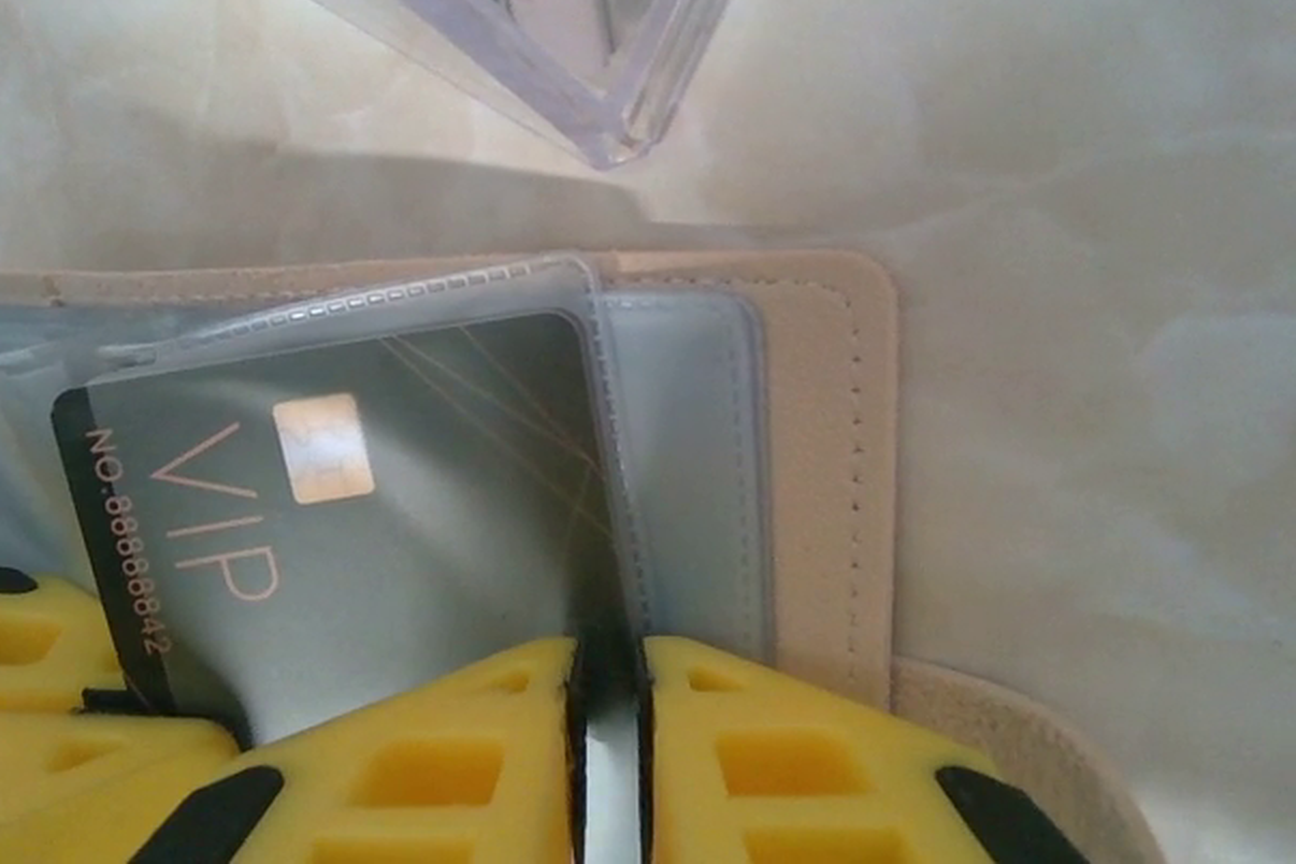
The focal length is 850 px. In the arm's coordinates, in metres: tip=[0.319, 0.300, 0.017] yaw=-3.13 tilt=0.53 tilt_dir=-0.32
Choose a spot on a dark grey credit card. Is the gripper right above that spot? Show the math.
Dark grey credit card: pixel (383, 521)
Going straight down, the gripper lands at: (615, 675)
Error right in the picture ≈ -0.024 m
Error up in the picture ≈ 0.017 m
Picture right, in the arm's axes = (cos(yaw), sin(yaw)) = (cos(-3.13), sin(-3.13)) = (-1.000, -0.012)
Picture up, in the arm's axes = (-sin(yaw), cos(yaw)) = (0.012, -1.000)
Move = error right · picture right + error up · picture up = -0.024 · (-1.000, -0.012) + 0.017 · (0.012, -1.000) = (0.024, -0.017) m
Target = tip + move = (0.319, 0.300) + (0.024, -0.017) = (0.343, 0.283) m
Distance to move = √(0.024² + (-0.017)²) = 0.029 m
Lined up (within 0.02 m)? 0.029 ≥ 0.02, so no
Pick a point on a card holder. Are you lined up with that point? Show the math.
Card holder: pixel (834, 456)
Going straight down, the gripper lands at: (615, 675)
Error right in the picture ≈ 0.021 m
Error up in the picture ≈ 0.029 m
Picture right, in the arm's axes = (cos(yaw), sin(yaw)) = (cos(-3.13), sin(-3.13)) = (-1.000, -0.012)
Picture up, in the arm's axes = (-sin(yaw), cos(yaw)) = (0.012, -1.000)
Move = error right · picture right + error up · picture up = 0.021 · (-1.000, -0.012) + 0.029 · (0.012, -1.000) = (-0.021, -0.029) m
Target = tip + move = (0.319, 0.300) + (-0.021, -0.029) = (0.298, 0.271) m
Distance to move = √((-0.021)² + (-0.029)²) = 0.036 m
Lined up (within 0.02 m)? 0.036 ≥ 0.02, so no
